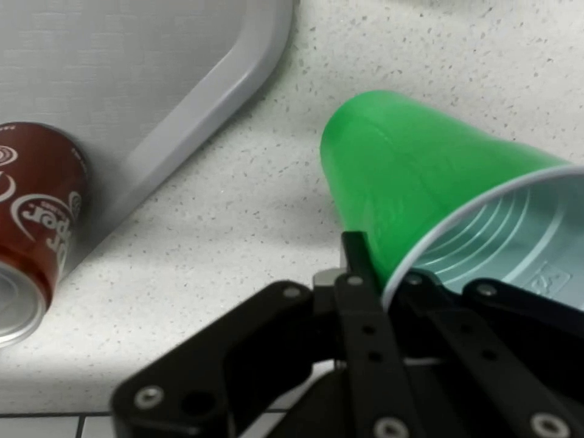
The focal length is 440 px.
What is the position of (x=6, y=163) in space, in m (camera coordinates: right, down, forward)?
(-0.127, -0.025, 0.195)

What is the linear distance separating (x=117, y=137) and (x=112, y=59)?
4.4 cm

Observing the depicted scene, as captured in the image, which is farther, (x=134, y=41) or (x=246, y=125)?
(x=246, y=125)

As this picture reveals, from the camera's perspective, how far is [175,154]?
0.244 meters

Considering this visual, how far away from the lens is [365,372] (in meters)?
0.084

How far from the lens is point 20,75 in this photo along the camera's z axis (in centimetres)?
21.6

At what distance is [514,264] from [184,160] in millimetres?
172

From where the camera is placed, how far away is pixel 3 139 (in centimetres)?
21.1

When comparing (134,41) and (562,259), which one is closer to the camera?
(562,259)

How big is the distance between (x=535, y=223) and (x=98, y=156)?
0.727ft

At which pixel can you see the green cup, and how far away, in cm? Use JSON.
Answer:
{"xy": [421, 157], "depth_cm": 15.1}

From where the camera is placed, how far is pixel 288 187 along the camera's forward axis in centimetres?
29.2

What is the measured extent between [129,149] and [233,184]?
0.218ft

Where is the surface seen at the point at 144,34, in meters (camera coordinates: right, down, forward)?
(-0.073, -0.091, 0.216)

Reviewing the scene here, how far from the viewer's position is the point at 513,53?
26.2cm

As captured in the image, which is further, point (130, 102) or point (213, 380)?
point (130, 102)

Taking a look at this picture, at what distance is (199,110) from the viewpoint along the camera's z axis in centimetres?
23.5

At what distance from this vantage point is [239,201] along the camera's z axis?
0.291m
